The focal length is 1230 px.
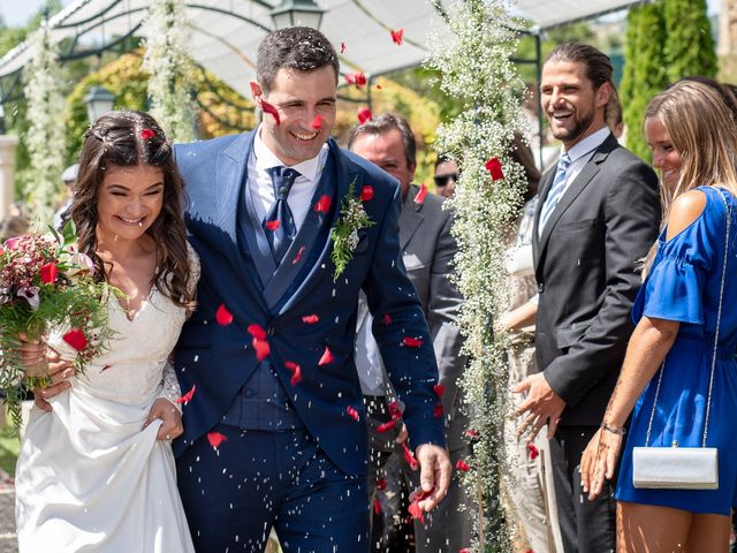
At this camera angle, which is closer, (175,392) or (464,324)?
(175,392)

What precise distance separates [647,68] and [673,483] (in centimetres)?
1812

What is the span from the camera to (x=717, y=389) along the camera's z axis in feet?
14.4

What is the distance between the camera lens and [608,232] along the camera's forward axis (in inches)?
197

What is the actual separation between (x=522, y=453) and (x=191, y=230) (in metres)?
2.86

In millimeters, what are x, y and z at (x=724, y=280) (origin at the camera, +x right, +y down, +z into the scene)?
(1274, 14, 4395)

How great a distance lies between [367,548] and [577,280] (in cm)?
151

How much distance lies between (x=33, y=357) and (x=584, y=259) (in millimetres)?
2285

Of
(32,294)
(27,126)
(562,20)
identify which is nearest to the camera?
(32,294)

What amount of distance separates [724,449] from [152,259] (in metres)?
2.15

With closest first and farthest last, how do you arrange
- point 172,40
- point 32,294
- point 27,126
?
point 32,294, point 172,40, point 27,126

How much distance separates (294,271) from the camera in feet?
13.8

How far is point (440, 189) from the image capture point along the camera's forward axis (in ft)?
25.3

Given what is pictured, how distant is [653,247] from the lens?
4.58 m

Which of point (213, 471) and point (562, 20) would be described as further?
point (562, 20)

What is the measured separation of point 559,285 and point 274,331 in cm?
152

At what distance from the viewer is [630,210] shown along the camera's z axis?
16.4ft

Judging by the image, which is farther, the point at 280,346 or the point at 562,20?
the point at 562,20

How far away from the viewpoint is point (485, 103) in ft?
15.9

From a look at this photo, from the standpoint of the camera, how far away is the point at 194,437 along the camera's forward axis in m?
4.13

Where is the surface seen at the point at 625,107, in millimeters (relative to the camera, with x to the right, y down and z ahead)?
(4509, -2955, 21531)

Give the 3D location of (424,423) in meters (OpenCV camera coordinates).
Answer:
(0.20, 0.53, 4.44)

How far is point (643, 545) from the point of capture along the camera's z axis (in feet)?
14.5
